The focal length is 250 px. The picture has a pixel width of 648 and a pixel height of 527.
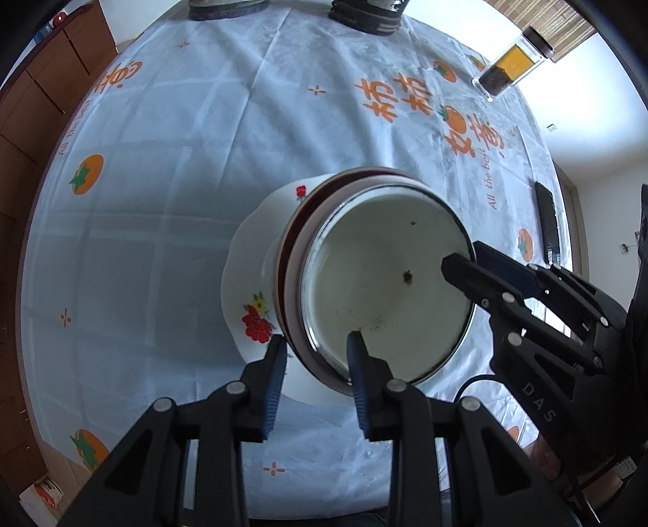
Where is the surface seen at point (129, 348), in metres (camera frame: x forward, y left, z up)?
(0.176, 0.175, -0.066)

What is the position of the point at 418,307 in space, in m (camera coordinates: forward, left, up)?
(0.151, -0.066, -0.020)

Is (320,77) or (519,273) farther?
(320,77)

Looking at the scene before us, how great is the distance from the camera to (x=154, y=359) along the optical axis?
0.181 metres

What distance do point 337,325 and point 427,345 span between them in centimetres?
6.0

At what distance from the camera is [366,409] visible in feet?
0.236

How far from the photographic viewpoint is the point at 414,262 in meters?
0.149

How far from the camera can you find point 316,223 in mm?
103

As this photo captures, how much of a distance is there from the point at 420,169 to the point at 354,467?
33.9cm

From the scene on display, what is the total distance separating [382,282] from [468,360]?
0.615ft

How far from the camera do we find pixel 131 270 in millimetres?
183

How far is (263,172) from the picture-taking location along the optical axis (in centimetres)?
21.5

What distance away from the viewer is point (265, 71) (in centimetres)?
22.5

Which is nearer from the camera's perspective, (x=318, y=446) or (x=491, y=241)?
(x=318, y=446)

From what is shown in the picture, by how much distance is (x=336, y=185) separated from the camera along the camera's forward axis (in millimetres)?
111

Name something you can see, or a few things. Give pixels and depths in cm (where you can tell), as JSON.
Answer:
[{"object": "white enamel bowl", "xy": [389, 284], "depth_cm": 15.5}, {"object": "flowered white plate", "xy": [251, 284], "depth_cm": 17.0}, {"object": "phone", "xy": [547, 223]}, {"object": "tablecloth", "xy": [182, 162], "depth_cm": 20.0}, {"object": "dark red bowl", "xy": [283, 259], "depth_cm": 10.5}, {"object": "tea jar", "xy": [512, 71]}]

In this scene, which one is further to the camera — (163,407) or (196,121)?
(196,121)

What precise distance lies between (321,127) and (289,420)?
0.968 feet
